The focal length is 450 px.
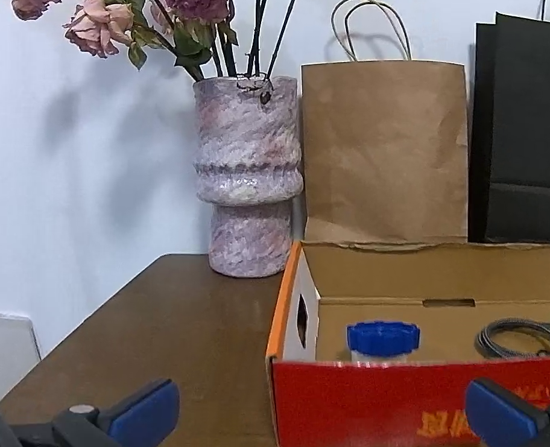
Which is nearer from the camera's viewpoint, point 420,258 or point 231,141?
point 420,258

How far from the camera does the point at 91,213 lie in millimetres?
712

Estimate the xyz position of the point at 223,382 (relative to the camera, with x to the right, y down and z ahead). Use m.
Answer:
(-0.043, 0.125, 0.340)

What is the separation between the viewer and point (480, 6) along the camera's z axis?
515 mm

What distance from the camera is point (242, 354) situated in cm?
38.2

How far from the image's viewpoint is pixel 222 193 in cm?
51.5

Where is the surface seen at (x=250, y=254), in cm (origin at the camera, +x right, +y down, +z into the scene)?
(-3.0, 3.7, 54.6)

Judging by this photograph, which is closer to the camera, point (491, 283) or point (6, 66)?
point (491, 283)

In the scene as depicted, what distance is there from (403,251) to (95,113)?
1.697 feet

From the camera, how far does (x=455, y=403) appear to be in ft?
0.765

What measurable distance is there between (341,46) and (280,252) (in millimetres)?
286

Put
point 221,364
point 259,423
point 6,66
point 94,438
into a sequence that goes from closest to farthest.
point 94,438
point 259,423
point 221,364
point 6,66

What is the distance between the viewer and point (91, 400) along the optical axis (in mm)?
316

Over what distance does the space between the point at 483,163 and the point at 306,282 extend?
0.270 metres

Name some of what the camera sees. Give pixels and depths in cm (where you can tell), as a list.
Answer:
- red cardboard box (376, 401): 23.8 cm
- brown paper bag (382, 151): 53.0 cm
- blue-capped jar (382, 342): 30.1 cm
- coiled black cable (521, 339)

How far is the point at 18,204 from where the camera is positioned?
74.1cm

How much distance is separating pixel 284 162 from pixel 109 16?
26.0 centimetres

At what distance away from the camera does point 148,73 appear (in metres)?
0.636
